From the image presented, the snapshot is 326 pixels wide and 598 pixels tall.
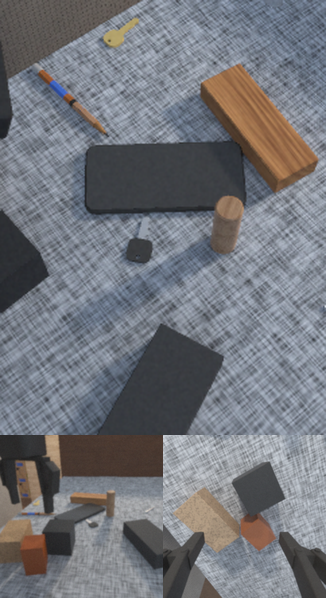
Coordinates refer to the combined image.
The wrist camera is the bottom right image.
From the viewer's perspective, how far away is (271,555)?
27.8cm

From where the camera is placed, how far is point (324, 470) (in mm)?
215

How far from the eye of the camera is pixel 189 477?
0.211 metres

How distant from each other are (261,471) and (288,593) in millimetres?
322

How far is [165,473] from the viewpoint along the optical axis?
207 mm

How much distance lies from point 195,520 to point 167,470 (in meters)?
0.099

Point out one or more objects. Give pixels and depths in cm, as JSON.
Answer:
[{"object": "block", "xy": [258, 488], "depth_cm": 16.7}, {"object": "box", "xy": [209, 519], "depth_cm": 18.9}]

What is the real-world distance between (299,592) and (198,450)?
393mm

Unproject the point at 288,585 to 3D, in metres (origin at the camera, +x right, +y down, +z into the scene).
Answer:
(0.112, 0.174, 0.316)

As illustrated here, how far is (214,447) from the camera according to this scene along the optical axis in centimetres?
19.5

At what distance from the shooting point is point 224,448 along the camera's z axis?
19.7 cm

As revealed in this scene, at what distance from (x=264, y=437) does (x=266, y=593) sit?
34.6cm

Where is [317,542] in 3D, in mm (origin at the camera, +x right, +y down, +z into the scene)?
(157, 56, 270)

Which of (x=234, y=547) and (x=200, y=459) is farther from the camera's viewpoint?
(x=234, y=547)

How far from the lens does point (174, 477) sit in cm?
21.0

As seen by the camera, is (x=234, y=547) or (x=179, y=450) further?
(x=234, y=547)

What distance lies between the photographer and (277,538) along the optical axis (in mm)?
263
